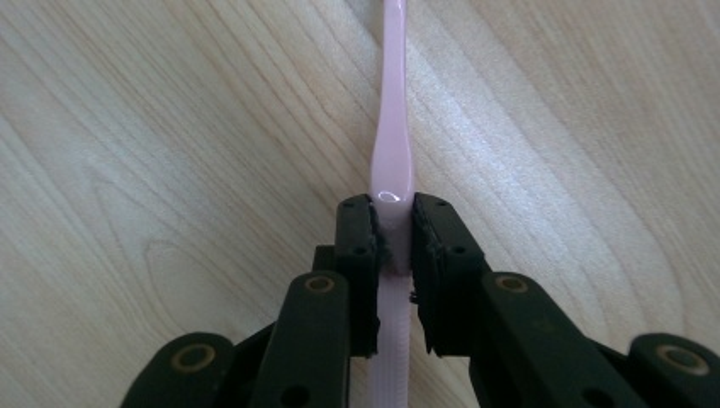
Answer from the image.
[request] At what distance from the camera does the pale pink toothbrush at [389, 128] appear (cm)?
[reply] 9.4
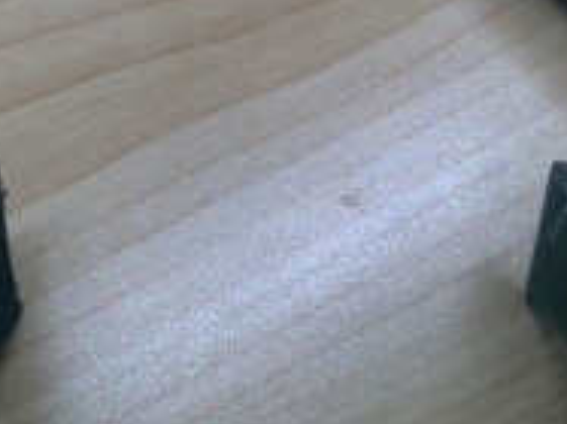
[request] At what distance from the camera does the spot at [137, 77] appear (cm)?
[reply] 12.0
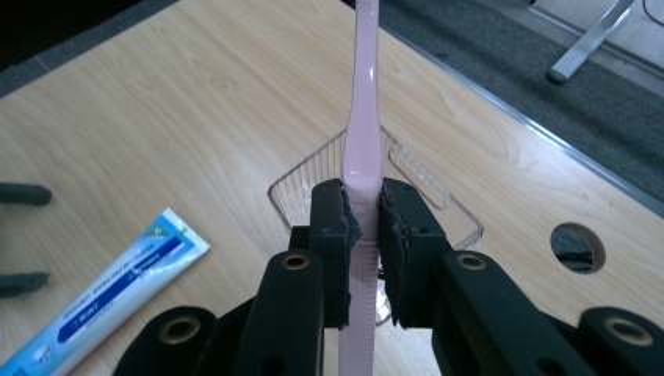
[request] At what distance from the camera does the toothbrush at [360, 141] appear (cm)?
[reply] 9.7
